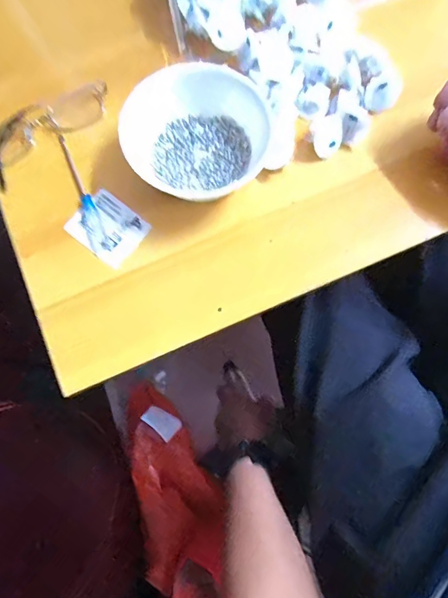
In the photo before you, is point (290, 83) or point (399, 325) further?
point (399, 325)

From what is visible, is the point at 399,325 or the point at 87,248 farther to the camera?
the point at 399,325

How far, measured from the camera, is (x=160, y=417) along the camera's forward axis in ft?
2.315

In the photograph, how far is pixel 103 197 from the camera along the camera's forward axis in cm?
35.9

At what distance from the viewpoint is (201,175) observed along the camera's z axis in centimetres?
35.5

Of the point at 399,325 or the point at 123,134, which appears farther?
the point at 399,325

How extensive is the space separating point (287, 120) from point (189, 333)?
0.673ft

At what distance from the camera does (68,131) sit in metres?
0.373

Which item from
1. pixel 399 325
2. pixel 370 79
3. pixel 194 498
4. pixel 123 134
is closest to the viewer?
pixel 123 134

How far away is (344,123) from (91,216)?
0.228m

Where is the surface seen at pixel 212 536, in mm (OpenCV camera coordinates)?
(-18, 359, 628)

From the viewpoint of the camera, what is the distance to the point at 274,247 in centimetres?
34.6

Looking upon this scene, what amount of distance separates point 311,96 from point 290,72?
0.029m

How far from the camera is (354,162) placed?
36.0 cm

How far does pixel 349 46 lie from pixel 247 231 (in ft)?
0.631

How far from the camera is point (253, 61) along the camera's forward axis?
0.362 m

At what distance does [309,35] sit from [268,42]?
39 mm

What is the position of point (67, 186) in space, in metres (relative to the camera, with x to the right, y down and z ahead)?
(-0.136, -0.097, 0.362)

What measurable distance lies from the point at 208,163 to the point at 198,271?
3.75 inches

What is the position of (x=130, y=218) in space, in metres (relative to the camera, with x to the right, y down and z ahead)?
(-0.080, -0.068, 0.354)

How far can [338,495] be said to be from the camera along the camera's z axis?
0.383 meters

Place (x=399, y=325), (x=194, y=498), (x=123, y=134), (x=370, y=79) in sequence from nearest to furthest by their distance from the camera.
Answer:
1. (x=123, y=134)
2. (x=370, y=79)
3. (x=399, y=325)
4. (x=194, y=498)

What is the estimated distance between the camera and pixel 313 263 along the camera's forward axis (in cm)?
34.3
